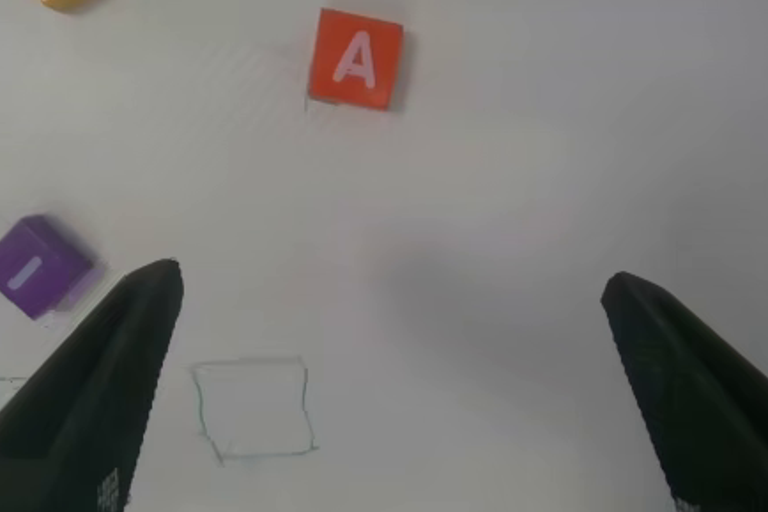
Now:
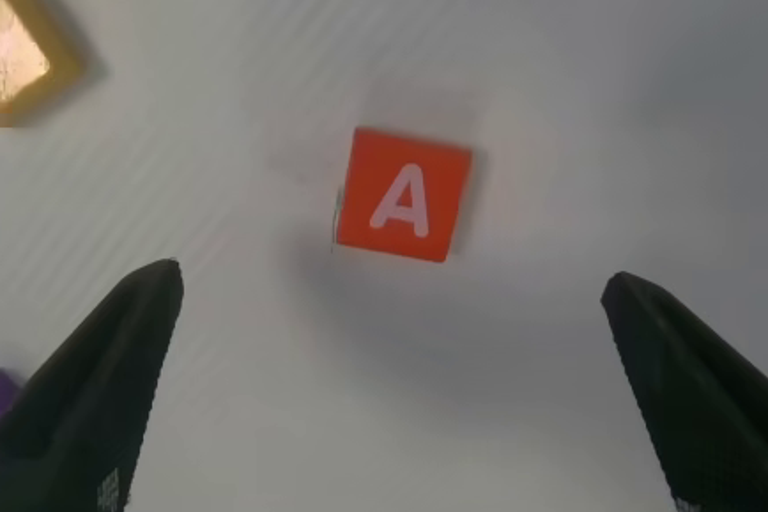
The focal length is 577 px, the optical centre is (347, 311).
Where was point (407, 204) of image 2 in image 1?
[359, 62]
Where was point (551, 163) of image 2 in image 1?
[463, 44]
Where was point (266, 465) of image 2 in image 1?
[253, 299]
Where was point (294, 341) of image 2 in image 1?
[277, 188]
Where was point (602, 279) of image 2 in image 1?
[507, 135]
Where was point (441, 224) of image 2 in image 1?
[384, 78]
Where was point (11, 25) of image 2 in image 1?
out of view
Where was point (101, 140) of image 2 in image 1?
[133, 25]
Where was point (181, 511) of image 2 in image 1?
[183, 345]
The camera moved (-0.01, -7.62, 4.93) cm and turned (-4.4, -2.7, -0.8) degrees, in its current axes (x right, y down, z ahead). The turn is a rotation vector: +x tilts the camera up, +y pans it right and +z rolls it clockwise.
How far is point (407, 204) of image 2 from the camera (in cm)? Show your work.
In image 1: (359, 62)
Lens distortion: small
Without the rotation = (359, 62) rotated by (4.4, 2.7, 0.8) degrees = (391, 7)
Parallax in y = 7 − 204 = -197 px
Pixels from centre = 7 − 311 = -304 px
Depth = (focal length × move down − pixels from centre × move ahead) ÷ parallax = (577 × (-7.62) − (-304) × 4.93) ÷ (-197) = (-4396.74 − (-1498.72)) ÷ (-197) = -2898.02 ÷ (-197) = 14.7 cm
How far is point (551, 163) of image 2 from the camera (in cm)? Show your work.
In image 1: (463, 44)
Lens distortion: small
Without the rotation = (463, 44) rotated by (4.4, 2.7, 0.8) degrees = (501, -13)
Parallax in y = -13 − 163 = -176 px
Pixels from centre = -13 − 311 = -324 px
Depth = (focal length × move down − pixels from centre × move ahead) ÷ parallax = (577 × (-7.62) − (-324) × 4.93) ÷ (-176) = (-4396.74 − (-1597.32)) ÷ (-176) = -2799.42 ÷ (-176) = 15.9 cm
